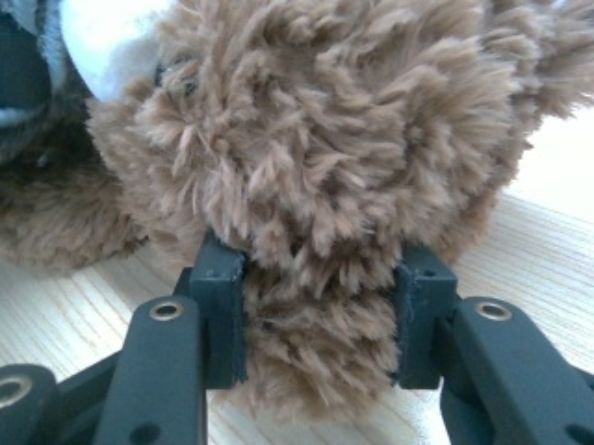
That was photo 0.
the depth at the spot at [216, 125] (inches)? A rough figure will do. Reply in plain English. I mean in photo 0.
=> The image puts the spot at [216, 125] at a depth of 3 in.
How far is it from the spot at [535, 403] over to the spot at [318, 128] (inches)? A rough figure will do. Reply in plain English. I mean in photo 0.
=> The spot at [535, 403] and the spot at [318, 128] are 2 in apart.
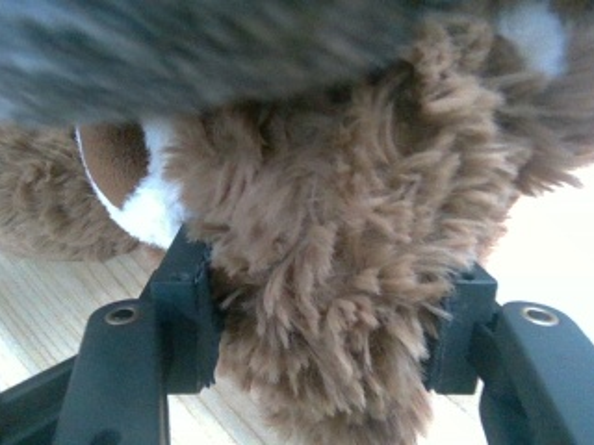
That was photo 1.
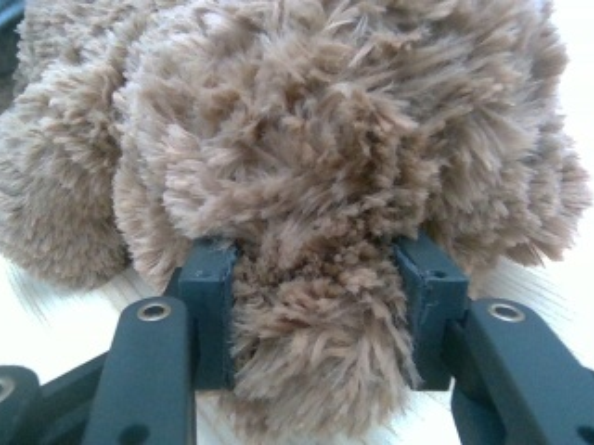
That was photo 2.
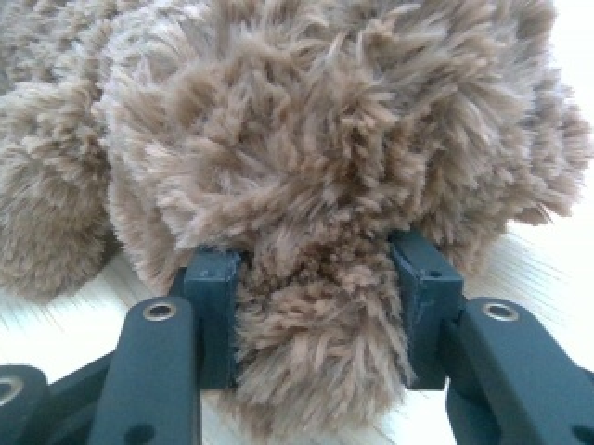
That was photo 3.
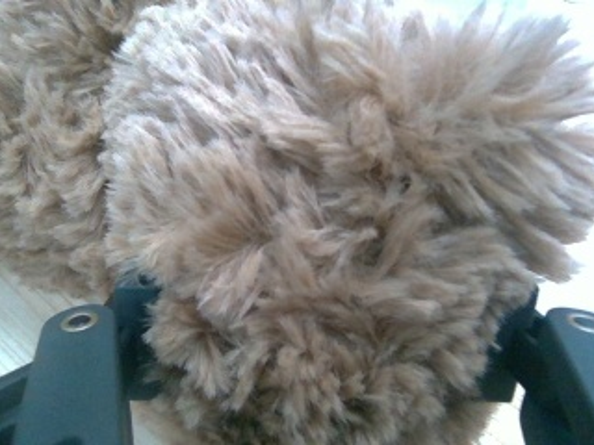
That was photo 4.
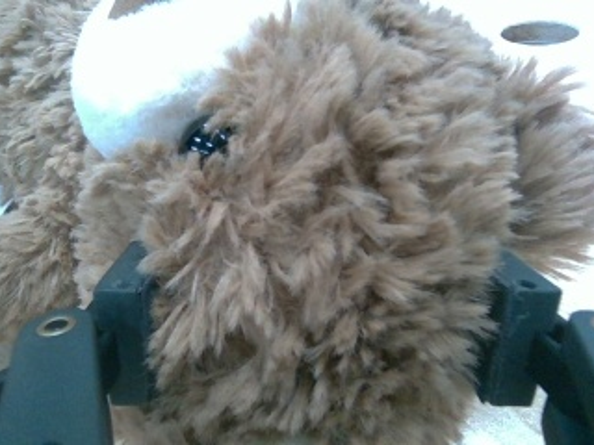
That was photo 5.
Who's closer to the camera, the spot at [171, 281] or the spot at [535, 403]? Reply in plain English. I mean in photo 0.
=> Out of the spot at [171, 281] and the spot at [535, 403], closest to the camera is the spot at [535, 403].
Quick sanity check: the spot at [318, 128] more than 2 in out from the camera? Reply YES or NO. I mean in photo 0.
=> YES.
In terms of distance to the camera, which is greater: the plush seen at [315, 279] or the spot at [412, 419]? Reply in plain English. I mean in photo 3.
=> Between the plush seen at [315, 279] and the spot at [412, 419], the one lying at greater depth is the spot at [412, 419].
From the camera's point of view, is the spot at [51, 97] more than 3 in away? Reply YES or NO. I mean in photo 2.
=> YES.
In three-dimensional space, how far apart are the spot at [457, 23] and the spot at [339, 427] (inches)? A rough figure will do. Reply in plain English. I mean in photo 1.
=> The Euclidean distance from the spot at [457, 23] to the spot at [339, 427] measures 3 in.
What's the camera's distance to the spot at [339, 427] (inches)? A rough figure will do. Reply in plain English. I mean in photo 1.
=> The spot at [339, 427] has a depth from the camera of 3 in.
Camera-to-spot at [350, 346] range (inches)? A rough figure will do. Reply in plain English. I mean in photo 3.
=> In camera coordinates, the spot at [350, 346] has a depth of 3 in.
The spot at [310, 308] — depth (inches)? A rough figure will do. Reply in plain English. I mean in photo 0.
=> The estimated depth of the spot at [310, 308] from the camera is 3 in.
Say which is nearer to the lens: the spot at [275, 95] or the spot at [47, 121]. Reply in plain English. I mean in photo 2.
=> Comparing the spot at [275, 95] and the spot at [47, 121], the smaller distance from the camera belongs to the spot at [275, 95].
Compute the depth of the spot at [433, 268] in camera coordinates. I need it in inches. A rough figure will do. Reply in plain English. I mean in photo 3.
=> Seen from the camera, the spot at [433, 268] lies at a depth of 3 in.
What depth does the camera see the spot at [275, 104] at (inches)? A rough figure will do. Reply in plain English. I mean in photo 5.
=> The z-distance from the camera to the spot at [275, 104] is 3 in.
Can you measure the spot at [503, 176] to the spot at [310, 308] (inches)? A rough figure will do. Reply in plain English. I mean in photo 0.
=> The actual distance between the spot at [503, 176] and the spot at [310, 308] is close to 2 in.
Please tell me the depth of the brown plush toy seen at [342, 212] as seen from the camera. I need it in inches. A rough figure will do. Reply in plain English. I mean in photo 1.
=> The z-distance from the camera to the brown plush toy seen at [342, 212] is 3 in.
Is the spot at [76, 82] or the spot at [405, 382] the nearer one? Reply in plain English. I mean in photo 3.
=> Looking at the spot at [76, 82] and the spot at [405, 382], what sits nearer the lens is the spot at [405, 382].
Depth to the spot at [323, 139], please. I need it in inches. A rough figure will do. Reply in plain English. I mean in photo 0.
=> The camera sees the spot at [323, 139] at a depth of 3 in.
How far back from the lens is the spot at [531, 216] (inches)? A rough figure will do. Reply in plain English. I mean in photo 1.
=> From the lens, the spot at [531, 216] is about 7 in away.
